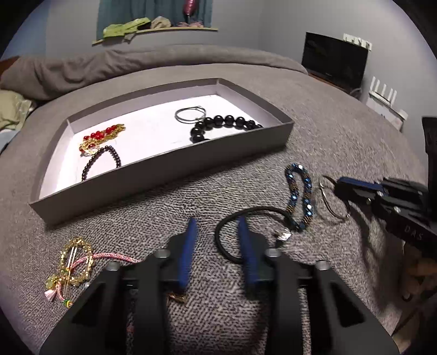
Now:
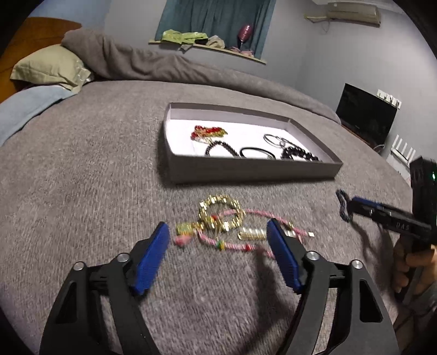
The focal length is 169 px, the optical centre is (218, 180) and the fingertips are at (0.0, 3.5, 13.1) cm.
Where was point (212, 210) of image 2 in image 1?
[70, 258]
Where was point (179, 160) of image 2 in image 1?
[40, 205]
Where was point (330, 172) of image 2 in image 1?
[277, 139]
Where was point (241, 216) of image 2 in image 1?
[88, 267]
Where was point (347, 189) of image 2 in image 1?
[308, 158]
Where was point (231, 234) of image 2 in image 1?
[80, 289]
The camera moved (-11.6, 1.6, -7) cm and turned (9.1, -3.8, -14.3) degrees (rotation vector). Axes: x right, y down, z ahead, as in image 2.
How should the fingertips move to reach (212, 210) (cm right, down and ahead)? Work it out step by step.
In image 1: (70, 258)
Lens distortion: too large to triangulate
Depth by eye: about 15.0 cm
Right of the camera = (x - centre x) * depth / focal length = (212 - 218) * 15.0 / 169 = -0.5 cm
Down from the camera = (y - centre y) * depth / focal length = (210 - 180) * 15.0 / 169 = 2.7 cm
From the fingertips = (right, down, depth) - fingertips = (-0.5, 2.7, 15.0) - (0.0, 3.5, 13.1) = (-0.5, -0.8, 1.9) cm
Between the fingers? no
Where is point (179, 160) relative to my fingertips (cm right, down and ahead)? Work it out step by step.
In image 1: (40, 205)
Lens distortion: too large to triangulate
Depth by eye: about 15.3 cm
Right of the camera = (x - centre x) * depth / focal length = (179 - 218) * 15.3 / 169 = -3.5 cm
Down from the camera = (y - centre y) * depth / focal length = (160 - 180) * 15.3 / 169 = -1.8 cm
From the fingertips = (right, down, depth) - fingertips = (-3.5, -1.8, 15.3) - (0.0, 3.5, 13.1) = (-3.5, -5.3, 2.2) cm
Between the fingers? no
